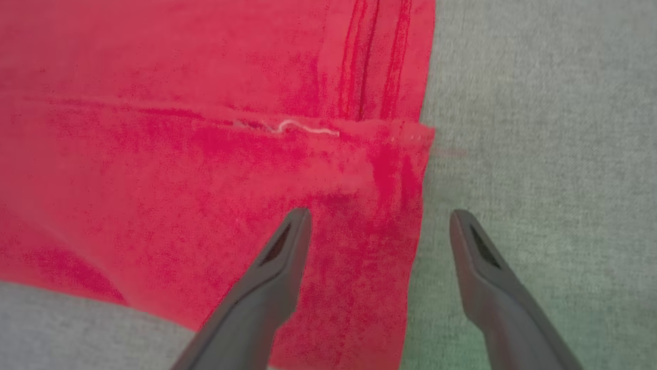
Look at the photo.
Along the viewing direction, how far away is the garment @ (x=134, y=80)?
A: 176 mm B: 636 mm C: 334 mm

A

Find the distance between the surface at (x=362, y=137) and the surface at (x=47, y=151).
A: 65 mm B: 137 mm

B

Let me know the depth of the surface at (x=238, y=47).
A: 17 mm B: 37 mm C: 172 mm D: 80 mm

C

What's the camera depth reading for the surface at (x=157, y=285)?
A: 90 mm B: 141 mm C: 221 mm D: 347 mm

B

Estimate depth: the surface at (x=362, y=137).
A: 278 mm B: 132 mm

B

